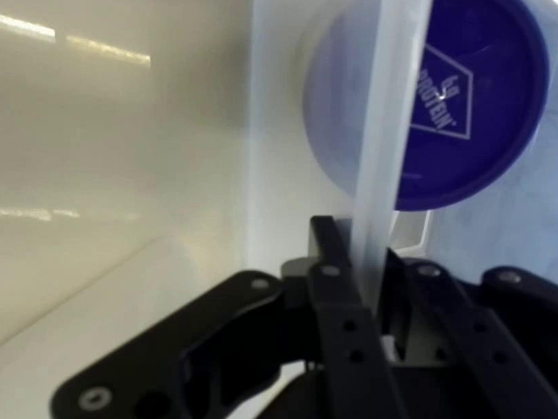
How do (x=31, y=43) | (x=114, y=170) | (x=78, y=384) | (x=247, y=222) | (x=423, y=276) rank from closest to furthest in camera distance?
(x=78, y=384), (x=423, y=276), (x=31, y=43), (x=114, y=170), (x=247, y=222)

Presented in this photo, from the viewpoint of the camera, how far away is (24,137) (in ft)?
0.59

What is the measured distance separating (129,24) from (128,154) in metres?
0.05

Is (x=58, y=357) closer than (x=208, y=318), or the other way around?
(x=208, y=318)

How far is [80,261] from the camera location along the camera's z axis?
0.714 ft

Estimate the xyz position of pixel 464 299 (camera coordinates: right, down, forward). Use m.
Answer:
(0.041, 0.020, 0.114)

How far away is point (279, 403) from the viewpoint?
0.09m

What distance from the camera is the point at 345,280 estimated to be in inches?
4.91

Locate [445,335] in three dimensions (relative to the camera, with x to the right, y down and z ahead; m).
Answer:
(0.032, 0.024, 0.099)

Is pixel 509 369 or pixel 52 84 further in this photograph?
pixel 52 84

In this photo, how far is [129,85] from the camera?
0.20 metres

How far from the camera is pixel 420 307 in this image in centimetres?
11.1

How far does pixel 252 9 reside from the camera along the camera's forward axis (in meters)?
0.22

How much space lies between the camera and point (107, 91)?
0.20 metres

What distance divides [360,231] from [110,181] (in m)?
0.12

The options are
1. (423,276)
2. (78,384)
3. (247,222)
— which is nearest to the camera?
(78,384)

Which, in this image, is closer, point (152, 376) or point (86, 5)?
point (152, 376)

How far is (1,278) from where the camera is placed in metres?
0.20

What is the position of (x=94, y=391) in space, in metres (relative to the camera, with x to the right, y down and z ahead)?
(-0.032, 0.031, 0.085)

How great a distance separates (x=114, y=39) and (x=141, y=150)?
4.8 cm

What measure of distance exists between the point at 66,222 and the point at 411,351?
0.502 feet

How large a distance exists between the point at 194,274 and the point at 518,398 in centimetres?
20.1
